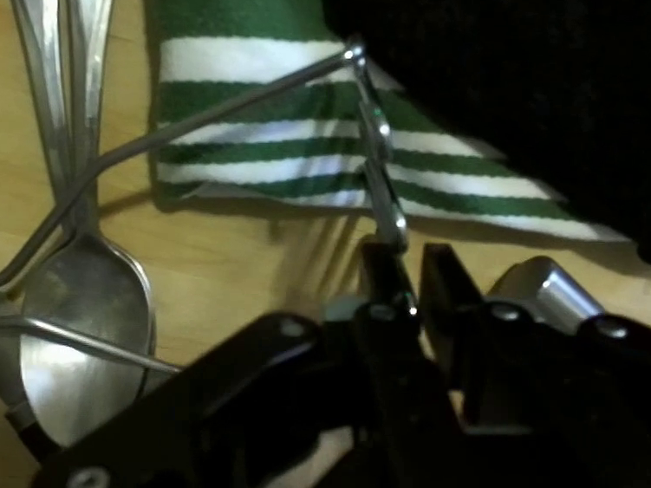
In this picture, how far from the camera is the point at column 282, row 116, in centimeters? Looks like 18.4 cm.
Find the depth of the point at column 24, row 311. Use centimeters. 20.2 cm.
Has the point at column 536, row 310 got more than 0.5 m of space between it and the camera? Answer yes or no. no
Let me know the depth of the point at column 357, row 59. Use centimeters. Its depth is about 17.5 cm.
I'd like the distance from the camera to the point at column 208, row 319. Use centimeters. Close to 22.0 cm.
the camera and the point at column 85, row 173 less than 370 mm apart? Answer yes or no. yes
